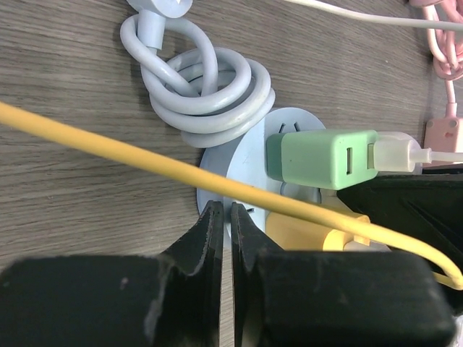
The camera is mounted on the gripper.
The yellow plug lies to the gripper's right.
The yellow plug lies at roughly 0.150 metres from the camera.
